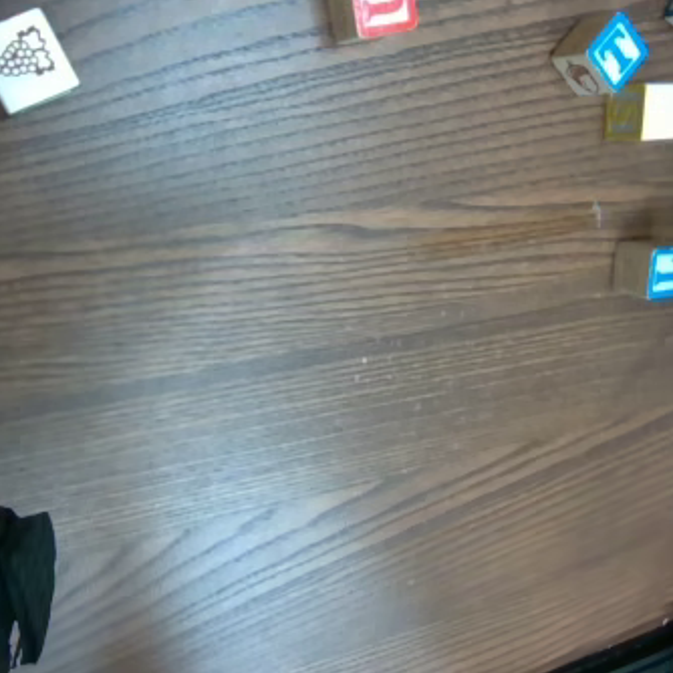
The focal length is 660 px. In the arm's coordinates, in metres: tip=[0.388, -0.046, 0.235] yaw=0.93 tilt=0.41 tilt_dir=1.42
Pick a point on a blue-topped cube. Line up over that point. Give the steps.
Blue-topped cube: pixel (599, 53)
Going straight down, the gripper lands at: (159, 259)
Gap right in the picture: about 0.223 m
Gap up in the picture: about 0.102 m
Picture right, in the arm's axes = (cos(yaw), sin(yaw)) = (cos(0.93), sin(0.93)) = (0.598, 0.802)
Picture up, in the arm's axes = (-sin(yaw), cos(yaw)) = (-0.802, 0.598)
Move = gap right * picture right + gap up * picture up = 0.223 * (0.598, 0.802) + 0.102 * (-0.802, 0.598) = (0.052, 0.240) m
New position = tip + move = (0.388, -0.046) + (0.052, 0.240) = (0.440, 0.194) m
Distance to move = sqrt(0.052^2 + 0.240^2) = 0.246 m
Lined up before the move (within 0.02 m)? 0.246 >= 0.02, so no
